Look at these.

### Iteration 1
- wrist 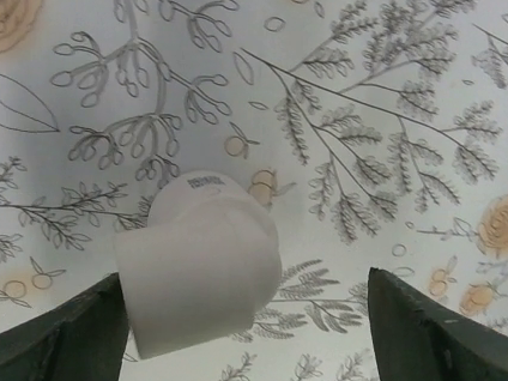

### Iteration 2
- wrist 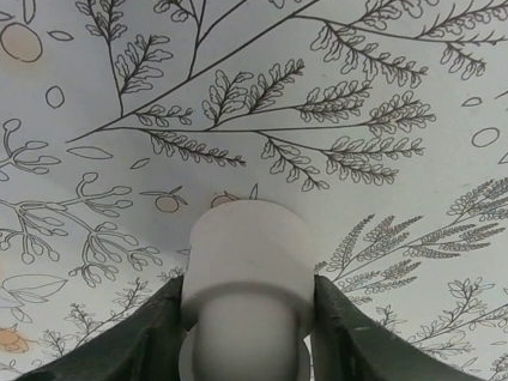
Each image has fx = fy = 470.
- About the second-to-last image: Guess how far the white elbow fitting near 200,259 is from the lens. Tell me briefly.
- Close to 0.124 m.
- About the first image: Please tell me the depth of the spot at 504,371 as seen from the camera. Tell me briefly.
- The spot at 504,371 sits about 0.071 m away.
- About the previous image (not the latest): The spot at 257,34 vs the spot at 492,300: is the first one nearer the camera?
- Yes.
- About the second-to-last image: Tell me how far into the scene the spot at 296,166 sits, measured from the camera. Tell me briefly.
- Roughly 0.173 m.
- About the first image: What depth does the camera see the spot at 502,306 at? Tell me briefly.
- 0.227 m.
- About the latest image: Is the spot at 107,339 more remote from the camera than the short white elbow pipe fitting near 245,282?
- No.
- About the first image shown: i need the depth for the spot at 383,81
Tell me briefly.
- It's roughly 0.173 m from the lens.
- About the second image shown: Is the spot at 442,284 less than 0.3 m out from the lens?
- Yes.
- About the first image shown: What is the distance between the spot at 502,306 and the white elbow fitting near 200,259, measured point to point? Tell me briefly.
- 0.176 m
